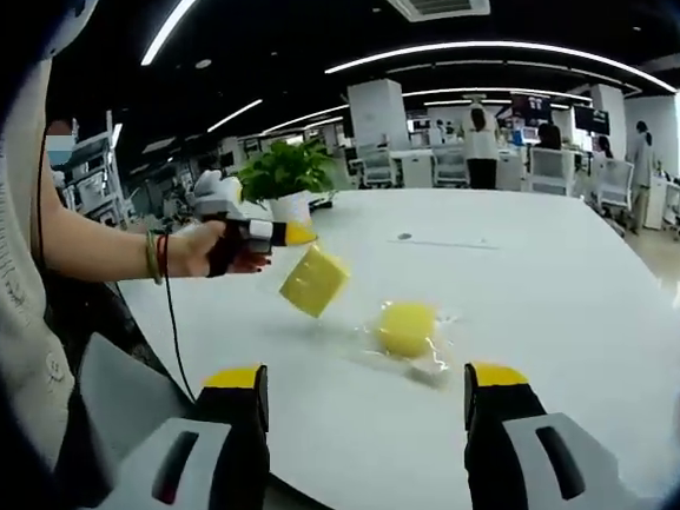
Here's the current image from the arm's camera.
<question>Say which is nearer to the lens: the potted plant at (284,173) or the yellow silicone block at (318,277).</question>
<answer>the yellow silicone block</answer>
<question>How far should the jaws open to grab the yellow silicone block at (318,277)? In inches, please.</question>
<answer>Around 2.7in across.</answer>
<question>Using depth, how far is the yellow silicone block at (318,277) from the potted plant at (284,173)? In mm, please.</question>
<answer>Around 544mm.</answer>
